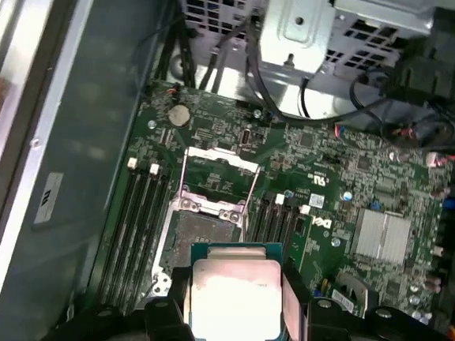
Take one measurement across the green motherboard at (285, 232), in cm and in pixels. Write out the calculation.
Physical size ≈ 30.1 cm
Edge pixels: (115, 188), (429, 269)
Apparent size = √((429 − 115)² + (269 − 188)²) = 324 px
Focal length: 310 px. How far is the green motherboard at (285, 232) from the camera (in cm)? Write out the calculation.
Distance = focal length × physical size ÷ apparent size = 310 × 30.1 ÷ 324 = 28.8 cm
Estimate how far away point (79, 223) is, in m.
0.237
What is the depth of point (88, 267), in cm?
28.2
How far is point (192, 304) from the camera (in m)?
0.149
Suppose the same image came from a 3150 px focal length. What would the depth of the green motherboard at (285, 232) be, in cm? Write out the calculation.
Distance = focal length × physical size ÷ apparent size = 3150 × 30.1 ÷ 324 = 292.6 cm
